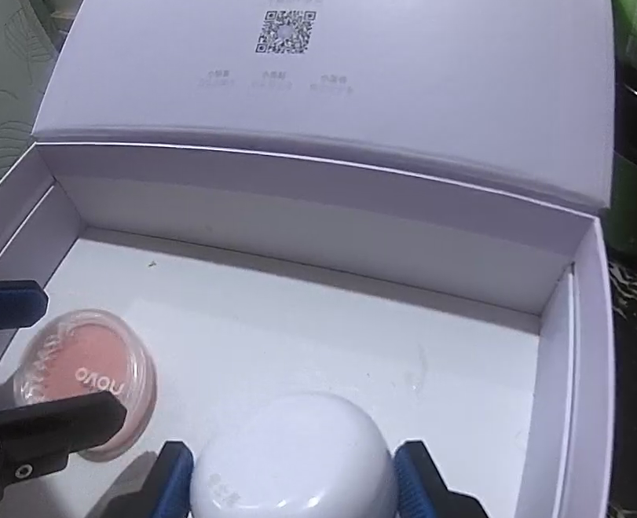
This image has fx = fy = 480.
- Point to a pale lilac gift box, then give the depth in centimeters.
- <588, 378>, 10.9 centimetres
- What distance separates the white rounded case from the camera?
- around 9.0 centimetres
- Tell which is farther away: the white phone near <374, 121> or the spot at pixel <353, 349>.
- This photo doesn't show any white phone.
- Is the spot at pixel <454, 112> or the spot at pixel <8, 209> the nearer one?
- the spot at pixel <454, 112>
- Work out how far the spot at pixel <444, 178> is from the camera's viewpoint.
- around 14.3 centimetres
